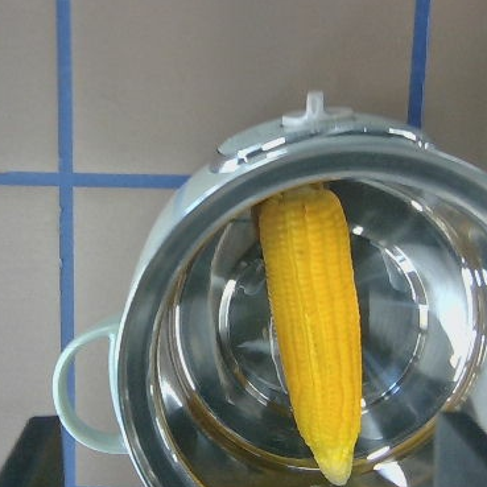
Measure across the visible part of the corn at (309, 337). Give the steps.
Physical span ≈ 4.5 cm
Endpoints: (279, 342), (359, 330)
Span in pixels = √((359 - 279)² + (342 - 330)²) = 81 px
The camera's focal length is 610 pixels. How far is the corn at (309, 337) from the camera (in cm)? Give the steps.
Distance = focal length · physical span / span in pixels = 610 · 4.5 / 81 = 33.9 cm
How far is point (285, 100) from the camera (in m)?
0.41
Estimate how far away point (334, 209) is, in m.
0.33
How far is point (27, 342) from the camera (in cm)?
44.1
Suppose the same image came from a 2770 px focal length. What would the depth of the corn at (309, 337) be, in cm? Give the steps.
Distance = focal length · physical span / span in pixels = 2770 · 4.5 / 81 = 153.9 cm
